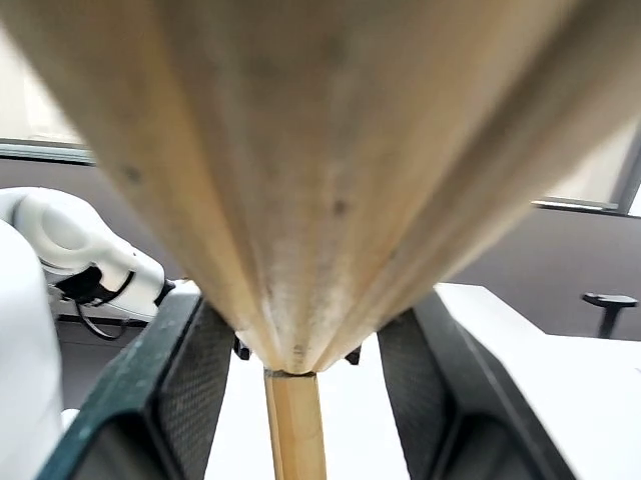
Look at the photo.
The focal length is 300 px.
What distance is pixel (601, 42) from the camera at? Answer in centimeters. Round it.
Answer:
3 cm.
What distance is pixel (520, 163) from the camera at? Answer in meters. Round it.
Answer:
0.04 m.
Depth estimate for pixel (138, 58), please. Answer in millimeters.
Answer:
35 mm.
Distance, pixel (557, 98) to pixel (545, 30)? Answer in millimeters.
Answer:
8 mm.
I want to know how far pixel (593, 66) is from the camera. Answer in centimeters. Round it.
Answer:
3 cm.
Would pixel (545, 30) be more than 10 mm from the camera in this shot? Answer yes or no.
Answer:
Yes.
